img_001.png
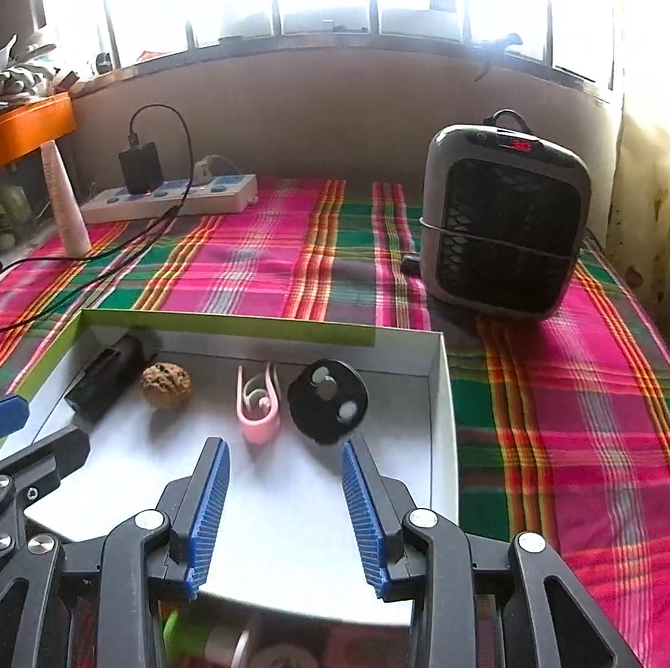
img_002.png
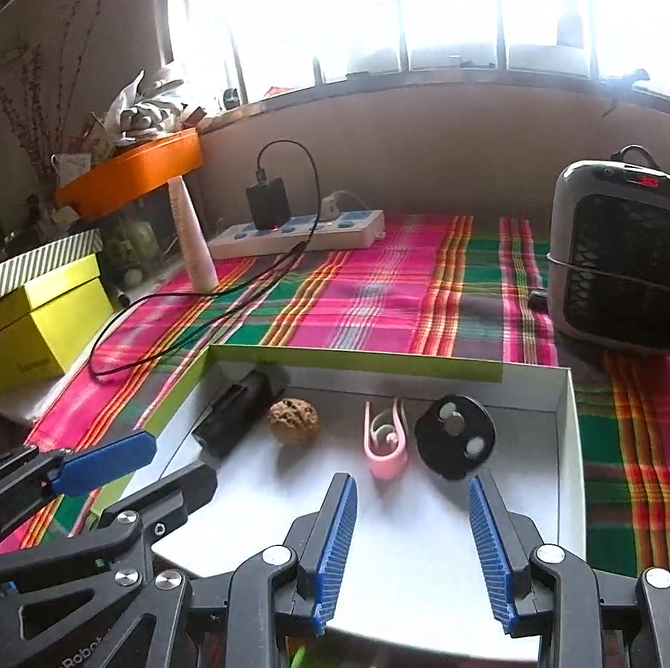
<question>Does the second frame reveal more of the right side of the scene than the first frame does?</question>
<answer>no</answer>
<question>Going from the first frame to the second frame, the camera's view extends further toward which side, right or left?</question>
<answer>left</answer>
